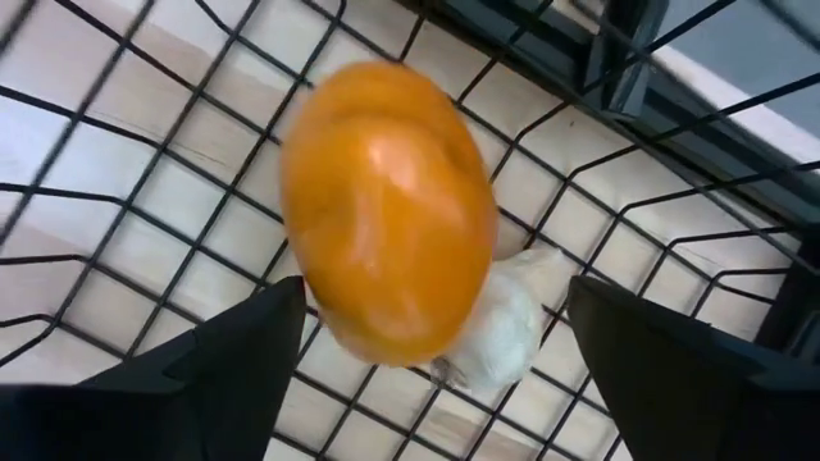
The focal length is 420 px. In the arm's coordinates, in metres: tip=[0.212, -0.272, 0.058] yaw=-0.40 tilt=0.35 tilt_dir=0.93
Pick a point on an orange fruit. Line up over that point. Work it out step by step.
Orange fruit: pixel (387, 211)
Going straight down, the gripper lands at: (448, 298)
Offset right in the picture ≈ -0.017 m
Offset up in the picture ≈ 0.022 m
Picture right, in the arm's axes = (cos(yaw), sin(yaw)) = (cos(-0.40), sin(-0.40)) = (0.921, -0.389)
Picture up, in the arm's axes = (-sin(yaw), cos(yaw)) = (0.389, 0.921)
Move = offset right · picture right + offset up · picture up = -0.017 · (0.921, -0.389) + 0.022 · (0.389, 0.921) = (-0.007, 0.027) m
New position = tip + move = (0.212, -0.272) + (-0.007, 0.027) = (0.205, -0.245) m
Distance to move = √((-0.007)² + 0.027²) = 0.028 m
Lined up before the move (within 0.02 m)? 0.028 ≥ 0.02, so no
